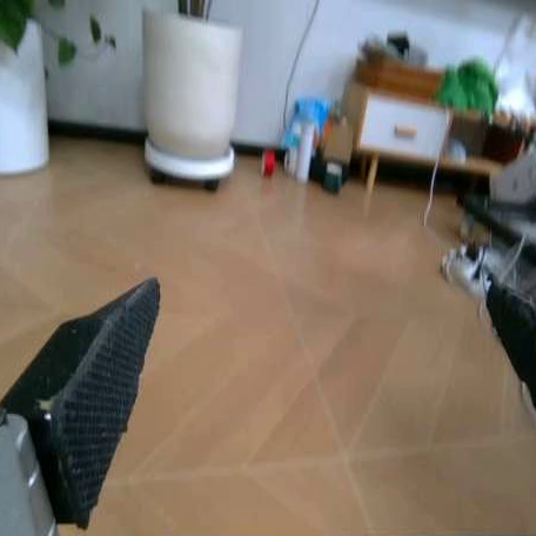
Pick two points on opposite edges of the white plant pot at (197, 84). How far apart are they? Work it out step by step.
Physical size ≈ 38.0 cm
Edges: (145, 84), (238, 84)
Size in the image = 238 − 145 = 93 px
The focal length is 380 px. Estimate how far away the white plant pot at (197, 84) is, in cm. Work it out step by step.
Distance = focal length × physical size / size in the image = 380 × 38.0 / 93 = 155.3 cm
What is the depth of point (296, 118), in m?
2.098
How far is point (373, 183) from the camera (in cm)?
210.7
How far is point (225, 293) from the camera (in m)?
1.151
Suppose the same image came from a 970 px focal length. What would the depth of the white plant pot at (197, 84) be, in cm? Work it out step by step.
Distance = focal length × physical size / size in the image = 970 × 38.0 / 93 = 396.3 cm
